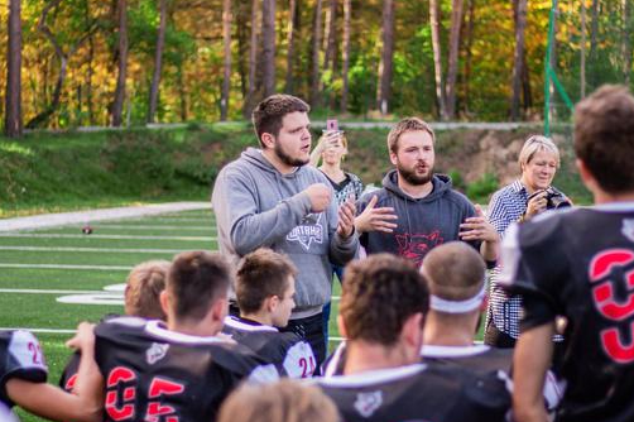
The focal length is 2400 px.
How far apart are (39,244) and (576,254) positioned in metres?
33.0

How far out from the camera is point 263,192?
12.1 m

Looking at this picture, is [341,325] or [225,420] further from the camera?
[341,325]

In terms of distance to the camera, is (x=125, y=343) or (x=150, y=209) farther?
(x=150, y=209)

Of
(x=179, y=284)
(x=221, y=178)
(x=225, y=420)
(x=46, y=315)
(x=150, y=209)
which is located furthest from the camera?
(x=150, y=209)

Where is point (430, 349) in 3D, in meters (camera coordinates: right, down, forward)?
(0.35, 0.43, 7.39)

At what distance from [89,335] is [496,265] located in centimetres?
488

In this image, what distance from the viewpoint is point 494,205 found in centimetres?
1404

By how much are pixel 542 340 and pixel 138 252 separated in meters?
30.8

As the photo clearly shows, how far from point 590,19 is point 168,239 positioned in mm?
11850

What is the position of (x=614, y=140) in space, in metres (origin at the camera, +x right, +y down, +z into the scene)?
(0.80, -0.19, 6.42)

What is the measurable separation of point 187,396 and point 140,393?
0.20 meters

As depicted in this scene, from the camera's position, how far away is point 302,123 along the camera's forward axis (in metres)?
12.1

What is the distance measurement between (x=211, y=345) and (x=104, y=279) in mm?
22299

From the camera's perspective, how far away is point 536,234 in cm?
652

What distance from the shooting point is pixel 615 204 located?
21.5 ft

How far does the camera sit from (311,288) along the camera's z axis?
12.3 meters

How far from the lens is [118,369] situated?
8.33 m

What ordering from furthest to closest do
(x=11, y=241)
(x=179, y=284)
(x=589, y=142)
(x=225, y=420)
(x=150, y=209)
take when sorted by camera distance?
(x=150, y=209) > (x=11, y=241) > (x=179, y=284) > (x=589, y=142) > (x=225, y=420)

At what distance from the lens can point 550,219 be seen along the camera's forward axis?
6.60 metres

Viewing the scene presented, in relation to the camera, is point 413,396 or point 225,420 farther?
point 413,396

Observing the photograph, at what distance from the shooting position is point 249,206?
1187cm

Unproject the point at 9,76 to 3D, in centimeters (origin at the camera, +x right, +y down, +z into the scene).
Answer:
(-846, -370, 6583)
